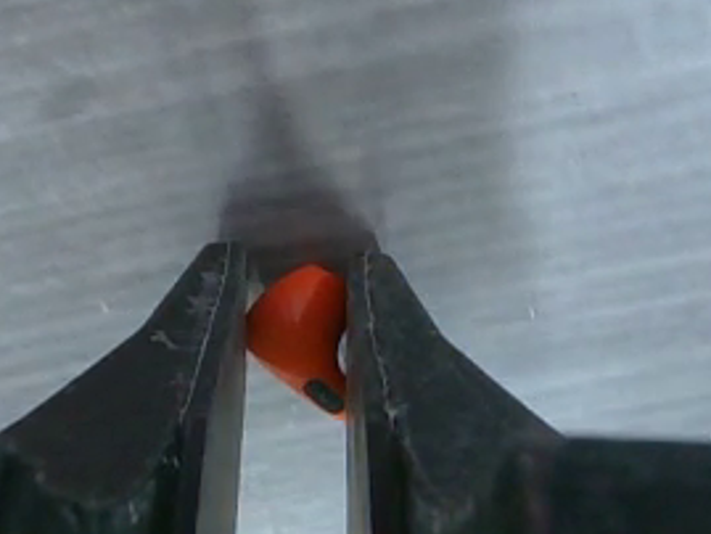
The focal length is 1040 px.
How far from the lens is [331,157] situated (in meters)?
0.14

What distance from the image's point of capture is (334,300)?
14.6 centimetres

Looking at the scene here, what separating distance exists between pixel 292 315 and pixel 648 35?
0.197ft

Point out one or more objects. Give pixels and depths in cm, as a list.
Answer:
- orange-red earbud (302, 329): 14.3 cm

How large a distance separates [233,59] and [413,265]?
1.57 inches

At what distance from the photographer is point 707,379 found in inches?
6.34

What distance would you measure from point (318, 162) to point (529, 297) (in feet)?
0.12

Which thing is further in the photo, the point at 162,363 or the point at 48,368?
the point at 48,368

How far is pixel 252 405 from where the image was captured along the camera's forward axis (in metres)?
0.17

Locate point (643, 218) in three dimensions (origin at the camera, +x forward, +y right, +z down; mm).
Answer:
(147, 40, -7)

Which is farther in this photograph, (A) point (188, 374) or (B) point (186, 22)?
(B) point (186, 22)

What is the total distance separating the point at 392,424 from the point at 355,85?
2.49 inches

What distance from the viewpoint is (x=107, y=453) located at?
77 millimetres

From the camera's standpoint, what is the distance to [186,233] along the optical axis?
150mm

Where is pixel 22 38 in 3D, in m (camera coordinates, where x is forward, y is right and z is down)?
(0.134, -0.045, -0.031)

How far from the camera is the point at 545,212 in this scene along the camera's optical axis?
0.15m

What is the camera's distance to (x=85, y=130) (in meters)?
0.14
